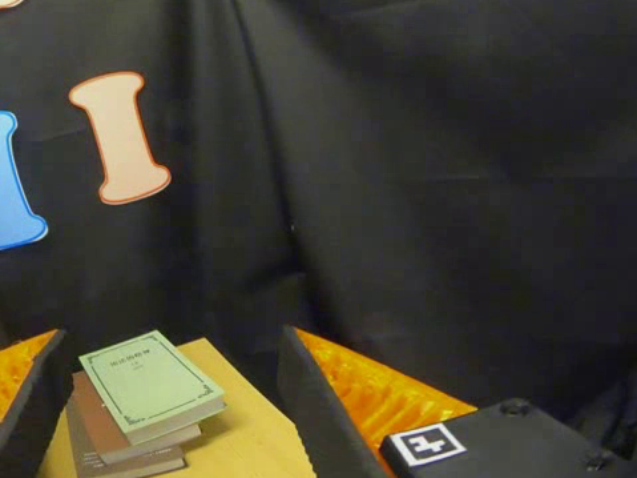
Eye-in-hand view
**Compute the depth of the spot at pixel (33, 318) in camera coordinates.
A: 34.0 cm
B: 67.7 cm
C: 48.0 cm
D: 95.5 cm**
B

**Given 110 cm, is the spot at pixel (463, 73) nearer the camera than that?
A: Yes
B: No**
A

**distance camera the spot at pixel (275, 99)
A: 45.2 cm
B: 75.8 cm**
B

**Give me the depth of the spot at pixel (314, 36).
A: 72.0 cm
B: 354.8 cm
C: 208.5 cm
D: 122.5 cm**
A

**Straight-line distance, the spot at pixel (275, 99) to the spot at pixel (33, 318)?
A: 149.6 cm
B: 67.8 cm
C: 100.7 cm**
B

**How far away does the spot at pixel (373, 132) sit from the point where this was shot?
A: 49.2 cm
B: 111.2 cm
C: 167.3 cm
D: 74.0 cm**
D

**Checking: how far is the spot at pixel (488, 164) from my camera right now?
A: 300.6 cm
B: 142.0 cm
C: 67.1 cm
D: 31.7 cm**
C

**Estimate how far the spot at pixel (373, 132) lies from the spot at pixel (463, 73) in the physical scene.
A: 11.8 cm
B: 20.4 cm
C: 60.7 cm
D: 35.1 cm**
B

